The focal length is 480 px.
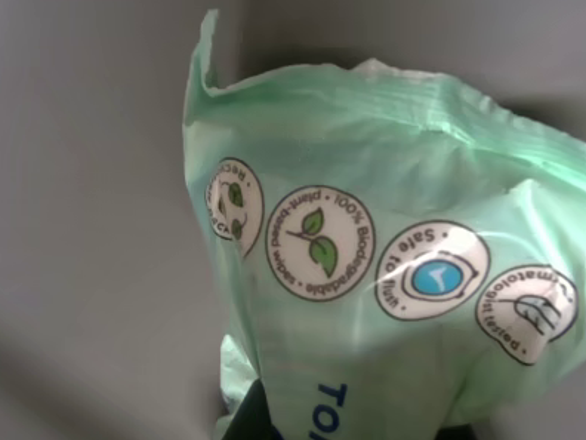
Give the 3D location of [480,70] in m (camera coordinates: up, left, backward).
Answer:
(0.034, -0.042, -0.107)

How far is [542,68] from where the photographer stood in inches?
4.08

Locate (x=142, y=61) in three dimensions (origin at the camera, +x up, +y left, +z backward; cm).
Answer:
(4.0, 3.8, -12.7)

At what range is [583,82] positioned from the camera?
10.2 cm

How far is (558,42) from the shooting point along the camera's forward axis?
3.99 inches

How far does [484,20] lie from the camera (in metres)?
0.10

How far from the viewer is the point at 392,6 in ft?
0.35

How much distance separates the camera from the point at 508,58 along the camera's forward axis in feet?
0.34

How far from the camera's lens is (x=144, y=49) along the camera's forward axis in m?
0.13

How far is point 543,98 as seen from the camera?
10.5 cm

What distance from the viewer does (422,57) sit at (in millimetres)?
109
